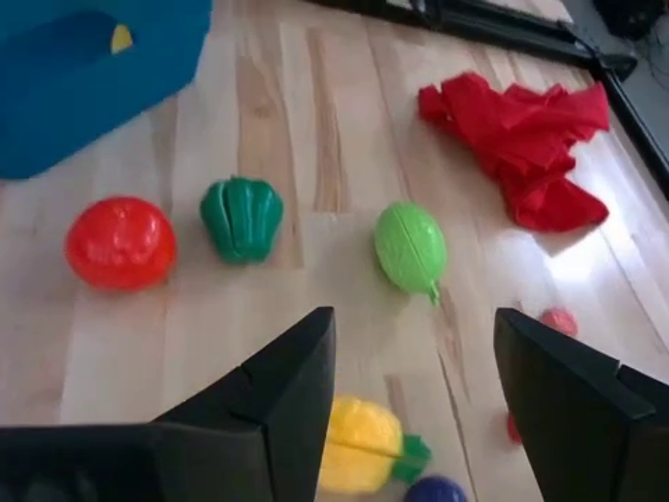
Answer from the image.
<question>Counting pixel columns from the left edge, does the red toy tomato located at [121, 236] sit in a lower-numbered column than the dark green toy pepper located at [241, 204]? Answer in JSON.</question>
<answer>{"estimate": "yes"}</answer>
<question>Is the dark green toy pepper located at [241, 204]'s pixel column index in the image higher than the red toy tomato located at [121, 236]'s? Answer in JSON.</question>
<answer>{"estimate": "yes"}</answer>
